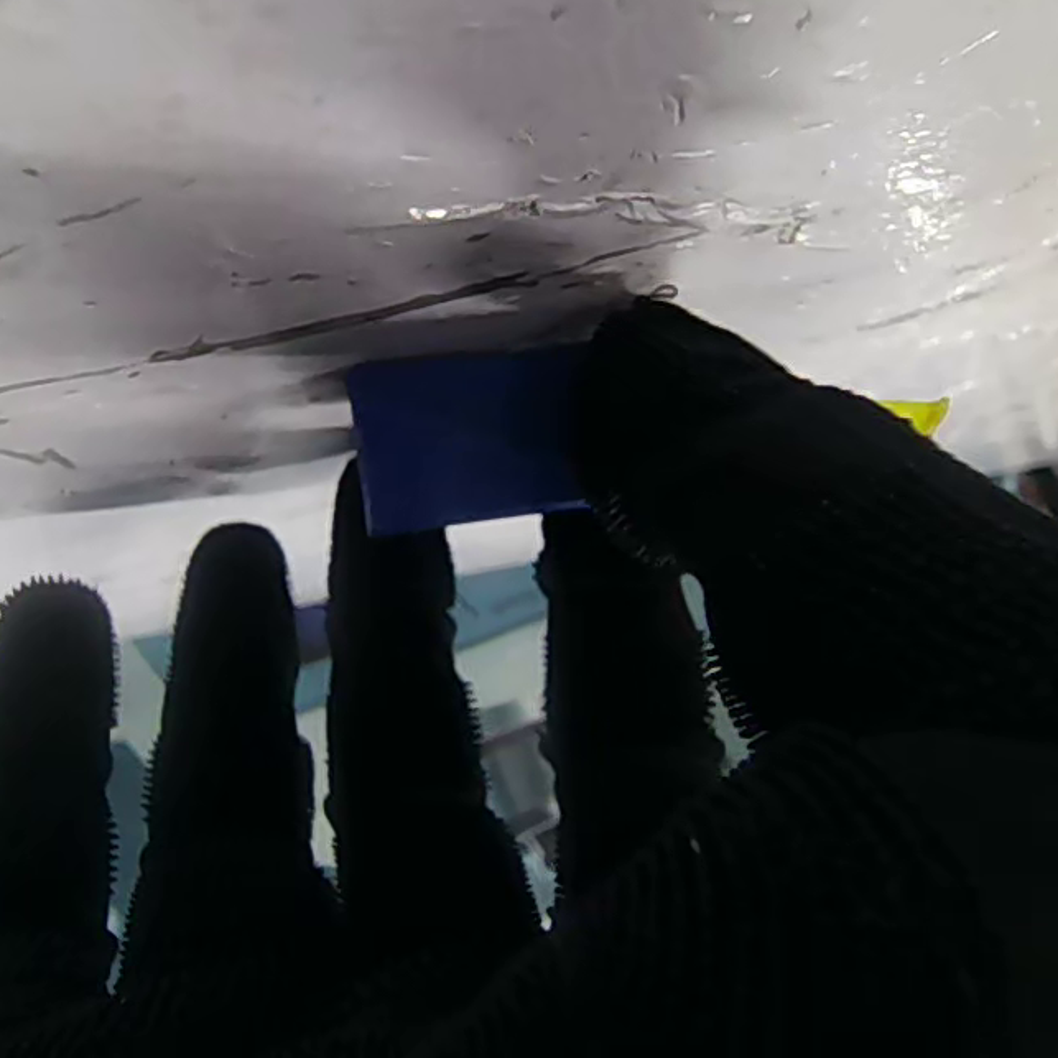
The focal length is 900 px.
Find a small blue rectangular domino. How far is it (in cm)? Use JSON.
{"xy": [463, 435], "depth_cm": 10.5}
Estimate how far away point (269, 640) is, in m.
0.123
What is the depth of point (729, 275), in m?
0.100
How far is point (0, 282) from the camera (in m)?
0.067
